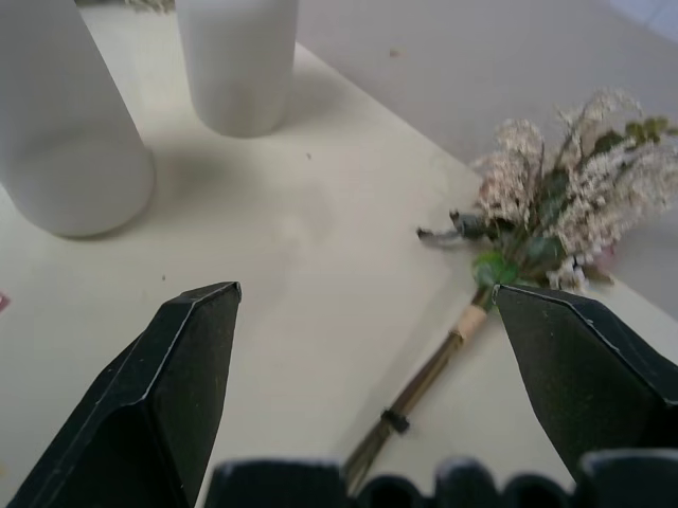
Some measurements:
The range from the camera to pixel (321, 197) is 316 mm.
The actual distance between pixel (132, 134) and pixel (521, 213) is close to 244 mm.
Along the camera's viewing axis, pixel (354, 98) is 379 mm out.
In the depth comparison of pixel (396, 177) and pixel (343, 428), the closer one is pixel (343, 428).
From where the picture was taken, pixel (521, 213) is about 270 mm away.
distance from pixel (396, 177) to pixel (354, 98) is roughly 93 mm
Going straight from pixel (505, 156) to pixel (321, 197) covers 132 mm.
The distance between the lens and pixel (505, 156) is 283 mm.
